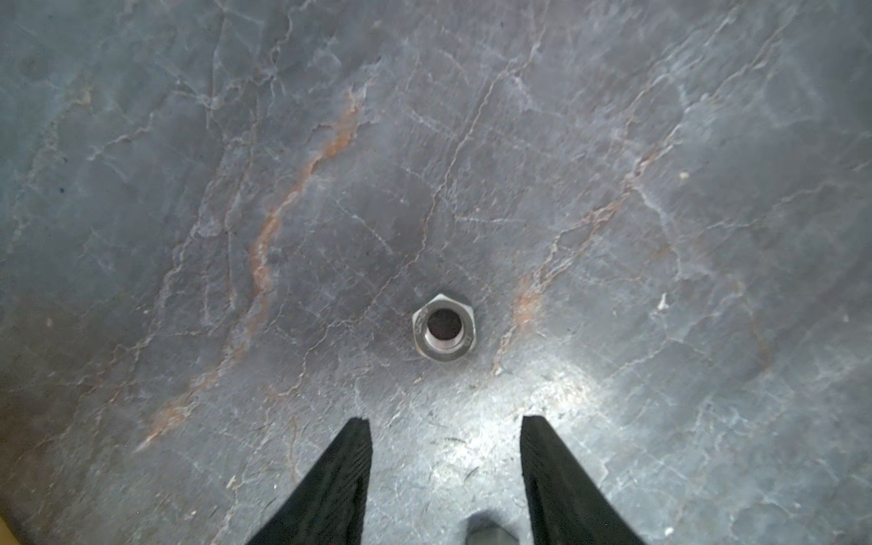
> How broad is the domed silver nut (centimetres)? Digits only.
2.6
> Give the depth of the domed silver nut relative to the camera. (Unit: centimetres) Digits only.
12.9
